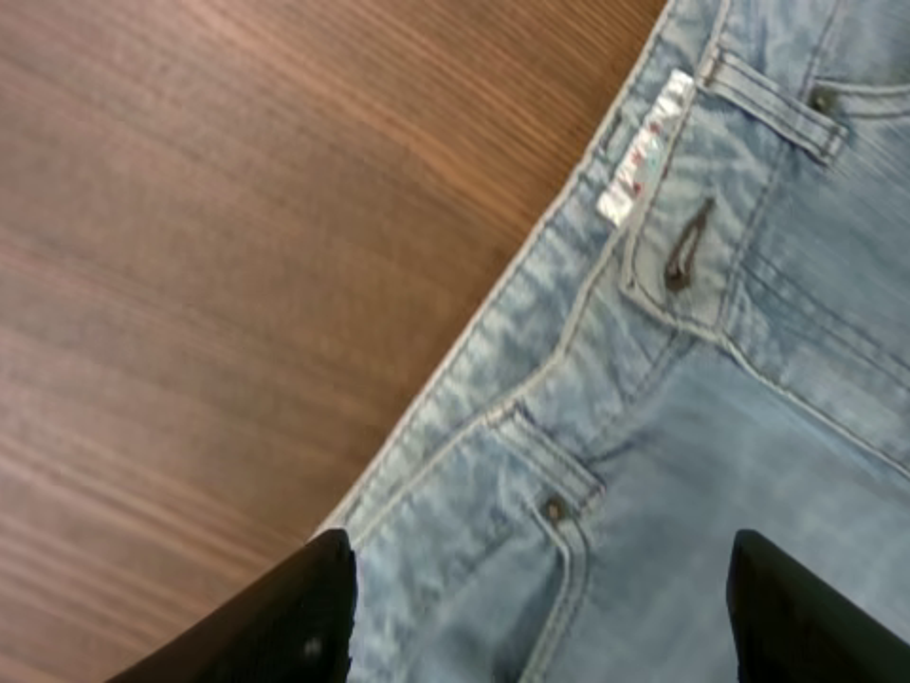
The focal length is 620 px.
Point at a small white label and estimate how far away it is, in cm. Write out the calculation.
Location: (641, 164)
Opposite edges: (610, 219), (691, 75)
Span in pixels = √((691 - 610)² + (219 - 75)²) = 165 px
Actual span ≈ 5.2 cm
Depth = focal length · actual span / span in pixels = 620 · 5.2 / 165 = 19.5 cm
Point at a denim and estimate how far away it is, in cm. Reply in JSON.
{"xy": [873, 399], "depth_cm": 23.4}
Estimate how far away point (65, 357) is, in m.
0.179
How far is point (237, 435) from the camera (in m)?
0.195
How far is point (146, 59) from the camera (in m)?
0.167
